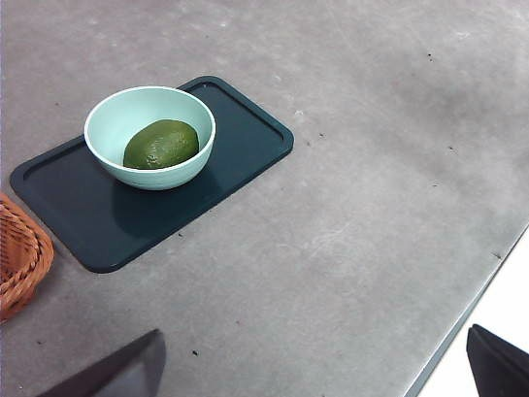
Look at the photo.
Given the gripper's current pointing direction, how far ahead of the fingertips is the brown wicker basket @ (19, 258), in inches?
9.1

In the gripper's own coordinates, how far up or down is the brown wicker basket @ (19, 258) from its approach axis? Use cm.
7.7 down

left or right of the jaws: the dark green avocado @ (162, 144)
left

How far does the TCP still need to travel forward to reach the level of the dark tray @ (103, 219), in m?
0.305

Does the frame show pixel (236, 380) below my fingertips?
yes

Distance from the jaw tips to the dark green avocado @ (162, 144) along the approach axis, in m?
0.331

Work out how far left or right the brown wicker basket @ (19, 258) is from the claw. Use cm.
24.9 left

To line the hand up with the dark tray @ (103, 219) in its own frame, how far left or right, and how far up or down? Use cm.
21.1 left and 6.8 down

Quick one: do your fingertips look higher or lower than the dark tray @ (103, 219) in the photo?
lower

